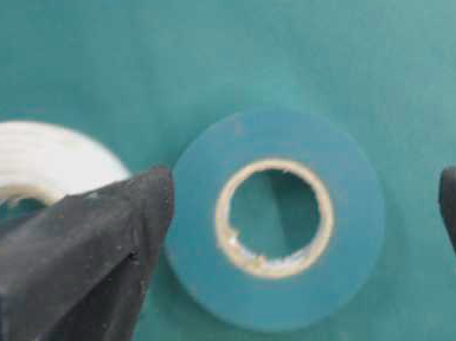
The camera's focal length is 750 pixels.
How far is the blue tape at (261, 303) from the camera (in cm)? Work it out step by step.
Physical span ≈ 7.0 cm
Edge pixels: (267, 331), (286, 111)
Span in the image = √((286 − 267)² + (331 − 111)²) = 221 px
Distance from the camera = focal length × physical span / span in the image = 750 × 7.0 / 221 = 23.8 cm
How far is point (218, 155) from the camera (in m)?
0.246
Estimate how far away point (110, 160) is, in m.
0.242
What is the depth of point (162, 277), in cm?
25.6
